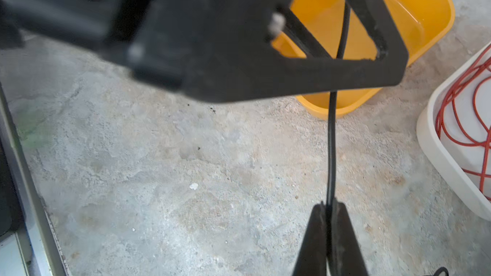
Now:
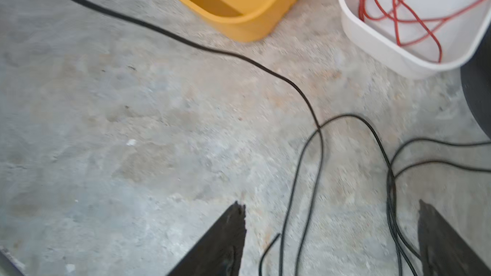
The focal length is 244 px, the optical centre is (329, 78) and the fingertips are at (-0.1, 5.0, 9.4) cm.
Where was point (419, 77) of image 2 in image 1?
[486, 218]
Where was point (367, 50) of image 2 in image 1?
[436, 167]
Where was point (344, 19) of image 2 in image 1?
[422, 126]
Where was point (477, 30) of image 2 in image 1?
out of view
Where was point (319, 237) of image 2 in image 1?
out of view
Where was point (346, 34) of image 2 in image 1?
[418, 140]
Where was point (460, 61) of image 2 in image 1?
out of view
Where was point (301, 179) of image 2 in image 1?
out of view
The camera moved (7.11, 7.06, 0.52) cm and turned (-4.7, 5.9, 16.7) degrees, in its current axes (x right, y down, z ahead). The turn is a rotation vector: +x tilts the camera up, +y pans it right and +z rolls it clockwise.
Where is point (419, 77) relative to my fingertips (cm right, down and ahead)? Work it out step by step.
In image 1: (486, 218)
Lens distortion: small, but non-square pixels can throw off triangulation
Estimated depth ≈ 29.4 cm
Right of the camera = (x - centre x) · depth / focal length = (419 - 329) · 29.4 / 244 = 10.8 cm
Down from the camera = (y - centre y) · depth / focal length = (77 - 78) · 29.4 / 244 = -0.1 cm
From the fingertips = (right, down, depth) - fingertips = (10.8, -0.1, 29.4) - (-0.1, 5.0, 9.4) = (10.9, -5.1, 20.0) cm
Between the fingers? no
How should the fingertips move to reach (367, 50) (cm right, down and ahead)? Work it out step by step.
In image 1: (436, 167)
Lens distortion: small, but non-square pixels can throw off triangulation
Estimated depth ≈ 30.1 cm
Right of the camera ≈ 4.7 cm
Down from the camera ≈ -3.2 cm
From the fingertips = (right, down, depth) - fingertips = (4.7, -3.2, 30.1) - (-0.1, 5.0, 9.4) = (4.8, -8.2, 20.7) cm
Between the fingers? no
